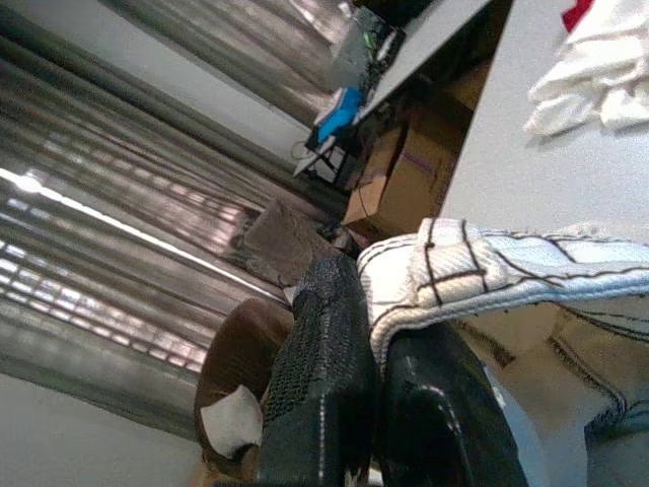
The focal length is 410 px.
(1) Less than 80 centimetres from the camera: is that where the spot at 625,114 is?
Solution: Yes.
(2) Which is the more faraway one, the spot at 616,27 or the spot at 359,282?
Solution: The spot at 616,27.
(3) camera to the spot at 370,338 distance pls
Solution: 6.4 centimetres.
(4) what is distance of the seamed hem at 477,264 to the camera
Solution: 6.5 centimetres.
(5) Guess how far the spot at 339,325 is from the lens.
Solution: 6.4 centimetres.
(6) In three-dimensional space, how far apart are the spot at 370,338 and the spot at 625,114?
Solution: 47.2 centimetres.
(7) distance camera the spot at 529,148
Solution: 54.9 centimetres.
